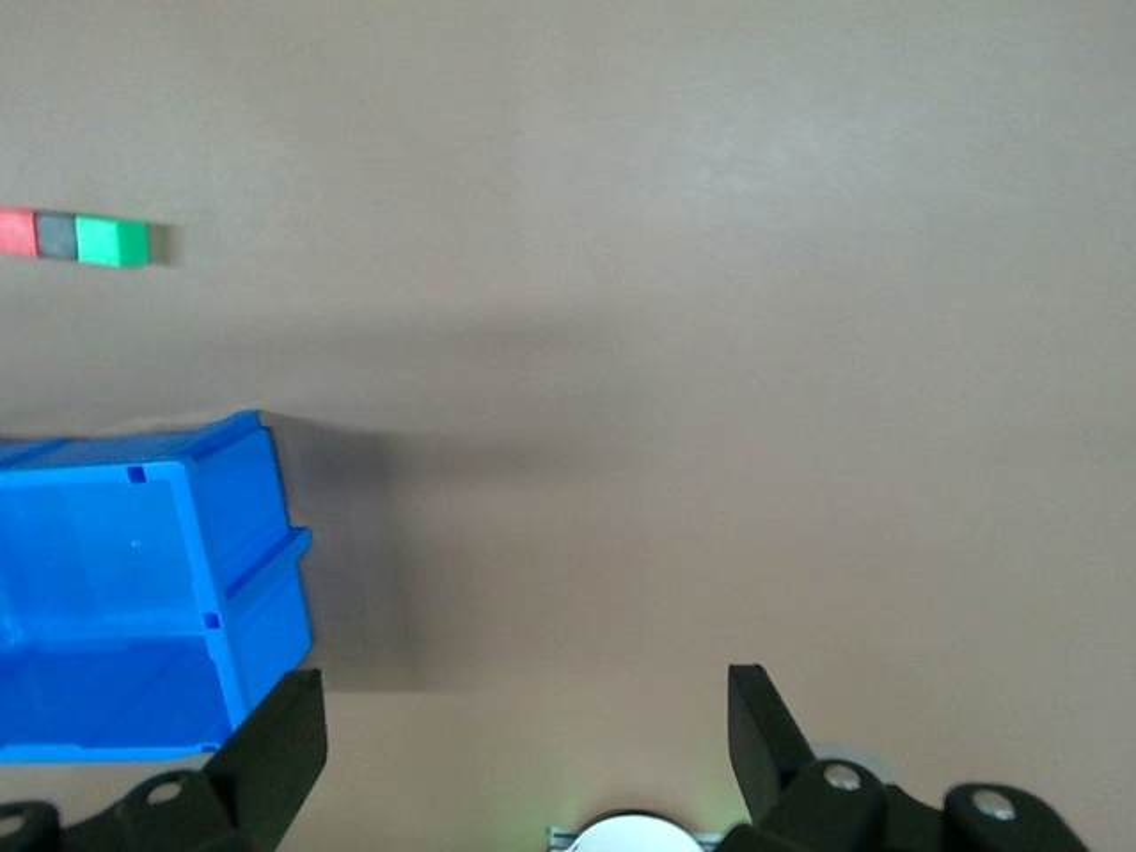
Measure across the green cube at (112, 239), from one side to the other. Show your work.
Actual span ≈ 3.7 cm
Edge pixels: (112, 219), (112, 267)
Span in pixels = 267 − 219 = 48 px
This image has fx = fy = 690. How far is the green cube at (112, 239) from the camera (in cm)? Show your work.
Depth = focal length × actual span / span in pixels = 690 × 3.7 / 48 = 53.2 cm
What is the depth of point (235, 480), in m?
0.549
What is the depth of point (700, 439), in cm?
58.4
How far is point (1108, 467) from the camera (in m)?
0.558
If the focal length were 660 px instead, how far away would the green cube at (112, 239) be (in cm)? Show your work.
Depth = focal length × actual span / span in pixels = 660 × 3.7 / 48 = 50.9 cm
